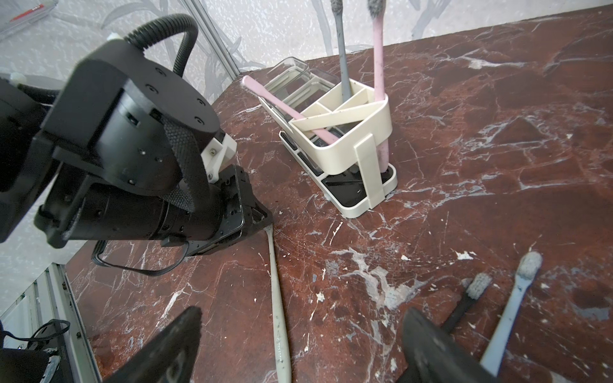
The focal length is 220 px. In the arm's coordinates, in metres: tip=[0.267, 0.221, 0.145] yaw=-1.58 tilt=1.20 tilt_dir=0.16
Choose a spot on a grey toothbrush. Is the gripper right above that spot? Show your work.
Grey toothbrush: pixel (282, 345)
Spot straight below the gripper: (362, 353)
Offset right in the image ≈ -0.076 m
Offset up in the image ≈ 0.007 m
Image right, in the arm's axes = (cos(yaw), sin(yaw)) = (cos(-1.58), sin(-1.58)) = (-0.009, -1.000)
Image up, in the arm's axes = (-sin(yaw), cos(yaw)) = (1.000, -0.009)
Move = offset right × image right + offset up × image up = -0.076 × (-0.009, -1.000) + 0.007 × (1.000, -0.009) = (0.008, 0.076) m
Target = tip + move = (0.267, 0.221) + (0.008, 0.076) = (0.275, 0.297) m
Distance to move = √(0.008² + 0.076²) = 0.076 m
Lined up (within 0.02 m)? 0.076 ≥ 0.02, so no
